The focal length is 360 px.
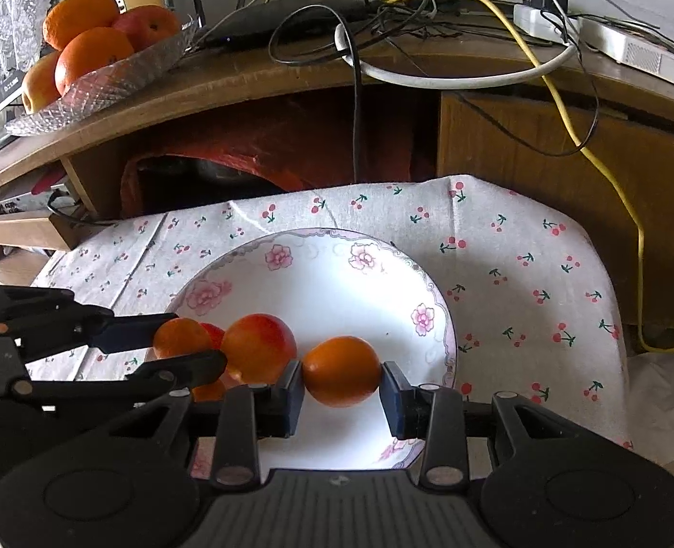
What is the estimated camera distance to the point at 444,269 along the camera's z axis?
0.767 ft

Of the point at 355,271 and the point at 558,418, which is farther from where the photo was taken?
the point at 355,271

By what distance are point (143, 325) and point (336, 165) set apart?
25.5 cm

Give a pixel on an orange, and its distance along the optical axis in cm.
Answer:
(341,371), 12.7 cm

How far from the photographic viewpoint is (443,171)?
26.4 cm

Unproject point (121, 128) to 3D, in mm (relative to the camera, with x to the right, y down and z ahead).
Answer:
(-186, -128, 252)

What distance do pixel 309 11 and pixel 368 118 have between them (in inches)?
6.15

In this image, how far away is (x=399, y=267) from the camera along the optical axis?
209mm

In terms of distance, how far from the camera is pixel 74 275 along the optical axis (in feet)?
1.032

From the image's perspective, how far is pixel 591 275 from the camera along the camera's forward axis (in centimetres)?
20.0

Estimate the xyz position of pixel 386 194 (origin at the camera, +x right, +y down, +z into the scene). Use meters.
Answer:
(0.036, -0.059, 0.262)

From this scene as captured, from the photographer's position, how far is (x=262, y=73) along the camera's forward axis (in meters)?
0.222

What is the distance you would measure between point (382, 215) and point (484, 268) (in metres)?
0.084

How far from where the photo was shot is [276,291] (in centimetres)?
23.9

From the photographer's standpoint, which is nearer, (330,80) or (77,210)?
(330,80)

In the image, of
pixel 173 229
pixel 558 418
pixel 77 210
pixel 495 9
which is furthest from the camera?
pixel 77 210

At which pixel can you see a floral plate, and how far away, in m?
[337,284], 0.231 m

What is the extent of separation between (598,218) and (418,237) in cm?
15.9

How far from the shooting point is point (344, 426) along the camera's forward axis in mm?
175
